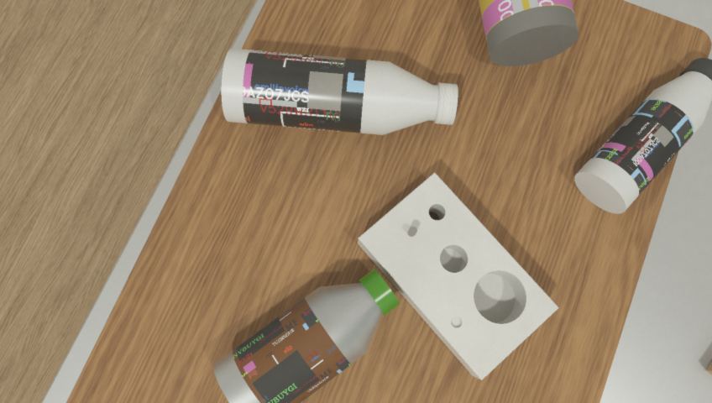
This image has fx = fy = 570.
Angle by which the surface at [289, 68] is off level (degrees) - 13°
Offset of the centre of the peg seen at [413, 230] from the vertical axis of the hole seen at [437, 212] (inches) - 1 inch
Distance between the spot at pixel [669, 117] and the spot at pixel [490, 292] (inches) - 7 inches
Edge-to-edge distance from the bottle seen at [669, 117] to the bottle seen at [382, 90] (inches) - 4 inches
